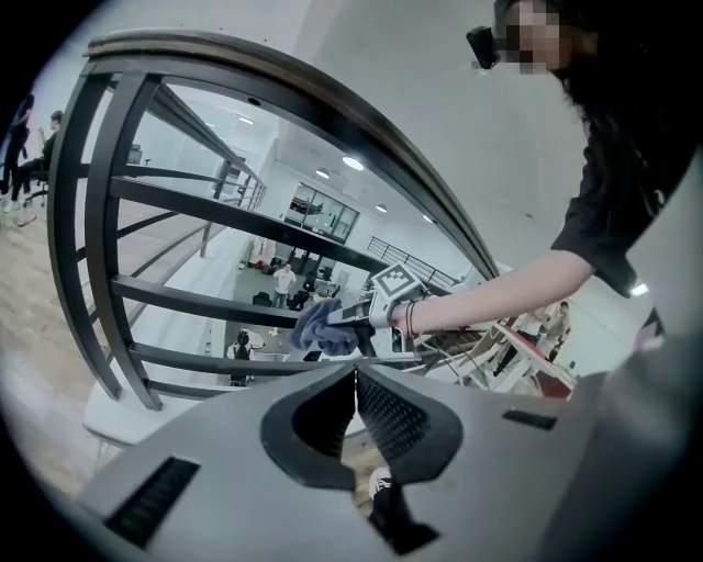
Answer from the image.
### How far away from the viewer does the spot at pixel (490, 336) sit? Write numbers in words.
Ninety-two centimetres

### Compute the depth of the spot at pixel (361, 158) in camera coordinates. Write numbers in words.
Twenty-eight centimetres

### If I'm looking through this camera, how far away is the spot at pixel (462, 169)? Write numbers in words.
Three hundred thirty-seven centimetres

### From the spot at pixel (490, 336), how far is the spot at pixel (361, 158)? Write numbers in words.
One hundred twenty-eight centimetres

### I'd like the distance from the camera to the spot at pixel (208, 348). Write numbers in words.
Two hundred seventy-eight centimetres

### What's the as-the-crow-flies distance from the spot at pixel (462, 169) to the spot at pixel (256, 267)? Write numbers in words.
Nine hundred twenty centimetres

### Range to the spot at pixel (272, 339)? Write numbers in words.
Three hundred fifty-four centimetres

